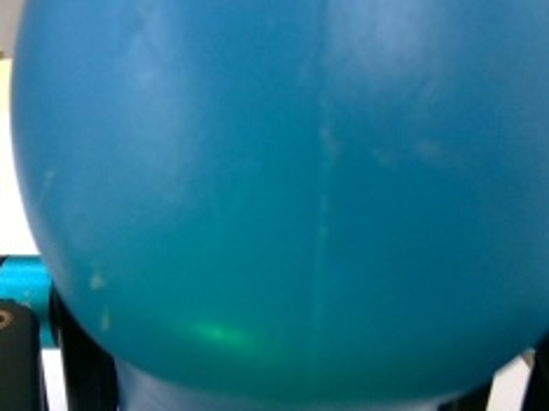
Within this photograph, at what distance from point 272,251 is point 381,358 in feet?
0.054

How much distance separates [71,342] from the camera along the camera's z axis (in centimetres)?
7.6

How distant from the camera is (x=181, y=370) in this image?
0.178ft

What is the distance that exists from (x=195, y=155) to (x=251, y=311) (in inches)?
0.65

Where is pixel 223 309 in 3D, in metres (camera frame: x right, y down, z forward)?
(-0.005, 0.011, 0.051)

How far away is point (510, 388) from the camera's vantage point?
0.712 feet

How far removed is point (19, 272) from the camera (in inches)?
3.00

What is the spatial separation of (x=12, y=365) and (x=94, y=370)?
0.021 metres

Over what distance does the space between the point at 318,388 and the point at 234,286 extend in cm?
1.4

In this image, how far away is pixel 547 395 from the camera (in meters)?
0.072

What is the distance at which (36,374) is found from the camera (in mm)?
58

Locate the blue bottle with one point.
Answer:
[311, 162]

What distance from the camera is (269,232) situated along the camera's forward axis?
1.90 inches

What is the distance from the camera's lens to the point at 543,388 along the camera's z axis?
73 millimetres

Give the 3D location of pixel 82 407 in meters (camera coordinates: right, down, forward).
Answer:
(-0.032, 0.034, 0.081)
